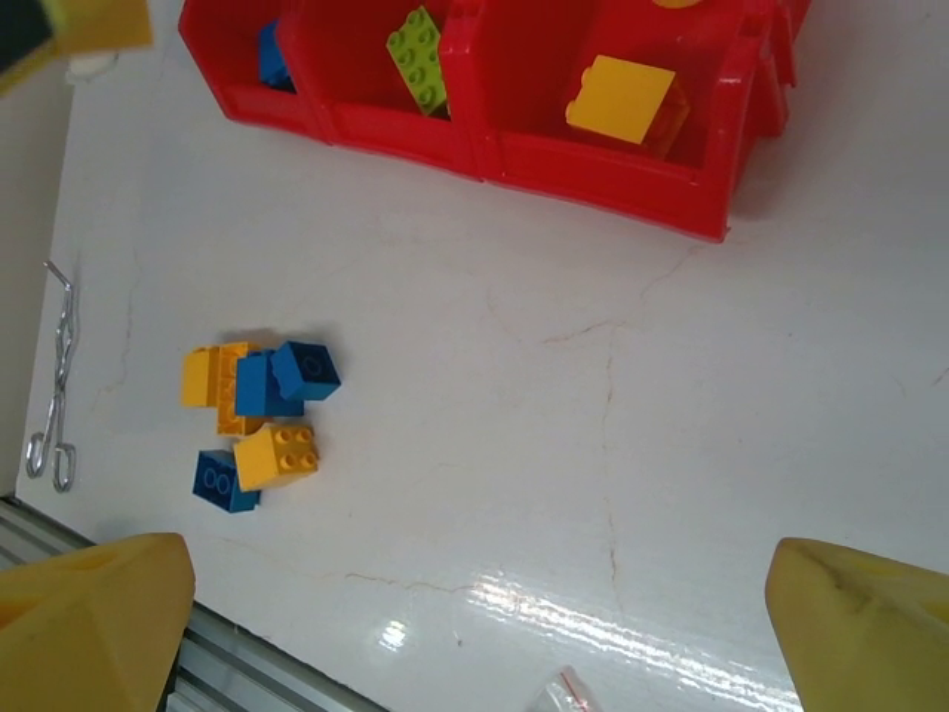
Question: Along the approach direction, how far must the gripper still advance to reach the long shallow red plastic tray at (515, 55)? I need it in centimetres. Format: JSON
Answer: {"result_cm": 22.3}

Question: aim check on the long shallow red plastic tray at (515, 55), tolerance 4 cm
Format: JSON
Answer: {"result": false}

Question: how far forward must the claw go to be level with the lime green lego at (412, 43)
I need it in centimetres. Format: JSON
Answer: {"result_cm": 31.0}

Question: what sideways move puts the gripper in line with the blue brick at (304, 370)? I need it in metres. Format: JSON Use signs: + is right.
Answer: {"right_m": -0.106}

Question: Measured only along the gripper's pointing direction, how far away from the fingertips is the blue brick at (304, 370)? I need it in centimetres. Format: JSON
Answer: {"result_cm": 24.5}

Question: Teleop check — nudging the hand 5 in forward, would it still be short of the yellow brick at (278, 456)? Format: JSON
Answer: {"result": true}

